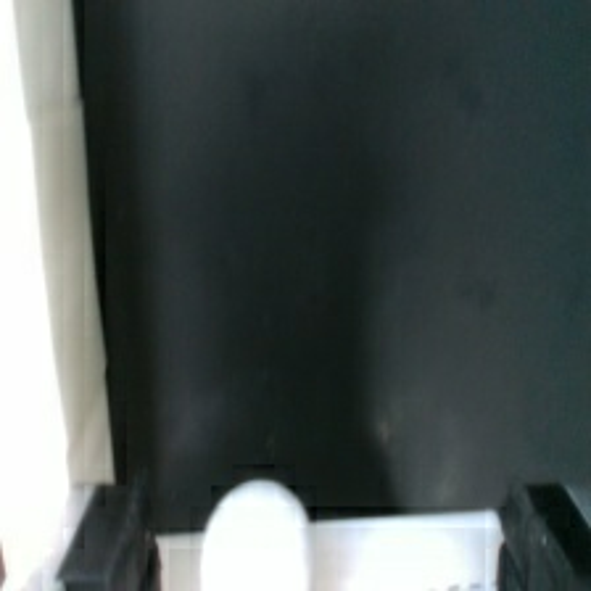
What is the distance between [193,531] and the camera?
157 millimetres

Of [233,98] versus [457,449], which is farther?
[457,449]

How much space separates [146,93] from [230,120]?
2.5cm

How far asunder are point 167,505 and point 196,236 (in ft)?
0.197

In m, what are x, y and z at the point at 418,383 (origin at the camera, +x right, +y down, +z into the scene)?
(0.043, 0.019, 0.151)

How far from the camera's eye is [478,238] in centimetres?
14.1

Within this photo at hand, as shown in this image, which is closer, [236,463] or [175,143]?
[175,143]

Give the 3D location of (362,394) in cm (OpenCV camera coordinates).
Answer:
(2.3, 2.1, 15.0)

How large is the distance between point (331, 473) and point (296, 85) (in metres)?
0.080

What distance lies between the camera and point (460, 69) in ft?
0.425

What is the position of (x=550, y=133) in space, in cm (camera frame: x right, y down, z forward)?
(8.1, -2.9, 13.5)

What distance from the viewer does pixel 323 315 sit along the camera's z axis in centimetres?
14.3

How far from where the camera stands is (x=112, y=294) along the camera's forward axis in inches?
5.40

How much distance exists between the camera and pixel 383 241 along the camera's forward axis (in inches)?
5.48

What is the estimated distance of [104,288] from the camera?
136 millimetres

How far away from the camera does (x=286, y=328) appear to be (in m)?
0.143

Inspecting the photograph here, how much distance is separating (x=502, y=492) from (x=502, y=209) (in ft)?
0.212

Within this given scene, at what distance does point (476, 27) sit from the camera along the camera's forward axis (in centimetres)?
12.7

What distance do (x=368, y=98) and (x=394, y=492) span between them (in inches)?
3.30

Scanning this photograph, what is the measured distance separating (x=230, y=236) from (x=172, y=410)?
4.2 centimetres

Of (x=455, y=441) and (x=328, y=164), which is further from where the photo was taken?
(x=455, y=441)
